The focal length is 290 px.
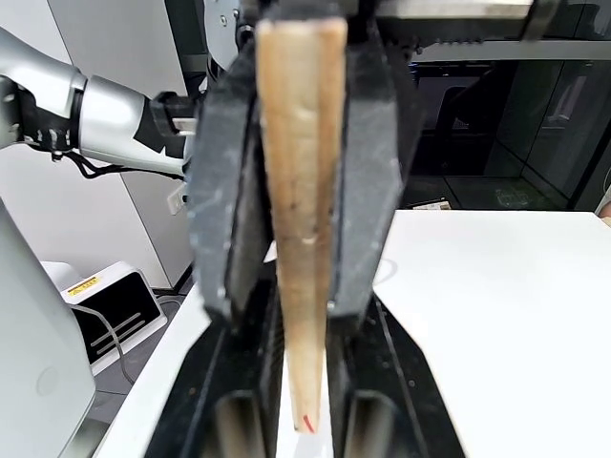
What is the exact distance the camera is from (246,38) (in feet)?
0.562

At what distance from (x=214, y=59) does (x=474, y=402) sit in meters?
0.372

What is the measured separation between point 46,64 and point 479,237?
59.8 centimetres

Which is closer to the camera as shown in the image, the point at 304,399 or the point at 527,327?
the point at 304,399

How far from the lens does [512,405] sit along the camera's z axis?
11.17 inches

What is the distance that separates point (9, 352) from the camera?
0.190m

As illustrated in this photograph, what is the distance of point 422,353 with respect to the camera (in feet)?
0.212

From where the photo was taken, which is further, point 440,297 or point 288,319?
point 440,297

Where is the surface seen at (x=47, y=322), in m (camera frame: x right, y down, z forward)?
(-0.196, 0.058, 0.219)

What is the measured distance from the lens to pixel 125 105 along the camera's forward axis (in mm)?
267

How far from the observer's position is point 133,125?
0.271 metres

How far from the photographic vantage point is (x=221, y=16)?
170mm

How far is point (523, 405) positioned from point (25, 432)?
42.1 cm

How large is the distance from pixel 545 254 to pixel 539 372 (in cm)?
23.4

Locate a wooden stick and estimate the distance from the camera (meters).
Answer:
[301,190], 0.056 meters

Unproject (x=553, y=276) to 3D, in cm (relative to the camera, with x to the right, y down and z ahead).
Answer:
(36.0, 4.4, 42.0)

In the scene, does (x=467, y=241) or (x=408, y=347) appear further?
(x=467, y=241)

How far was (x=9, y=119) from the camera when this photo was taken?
233 mm
